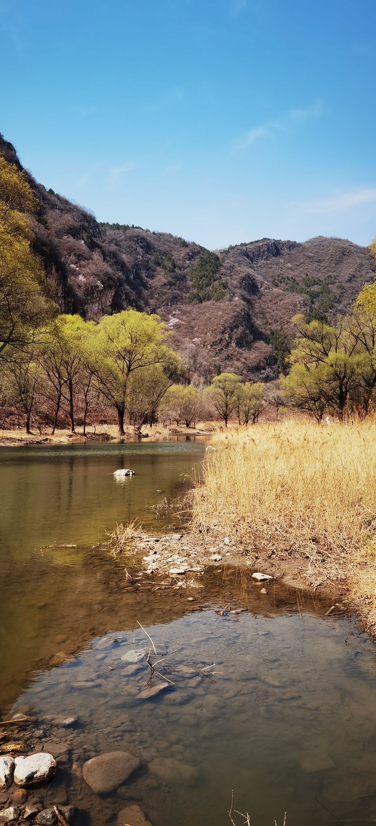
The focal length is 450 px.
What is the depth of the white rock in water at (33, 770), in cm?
275.2
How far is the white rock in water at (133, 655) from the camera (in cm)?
435.9
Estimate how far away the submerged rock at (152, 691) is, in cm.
377.3
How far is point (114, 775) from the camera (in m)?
2.854
